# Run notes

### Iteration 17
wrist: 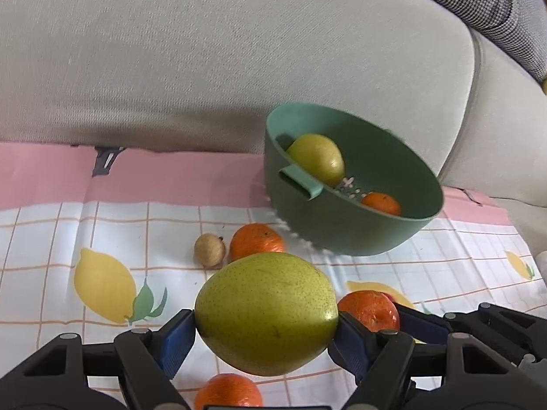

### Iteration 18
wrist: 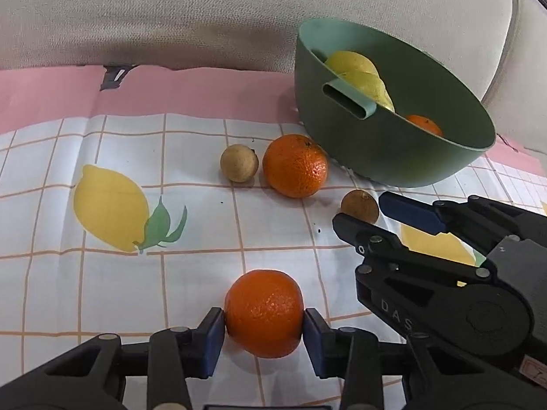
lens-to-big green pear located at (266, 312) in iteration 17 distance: 11.7 cm.
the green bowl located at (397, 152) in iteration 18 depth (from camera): 20.5 cm.
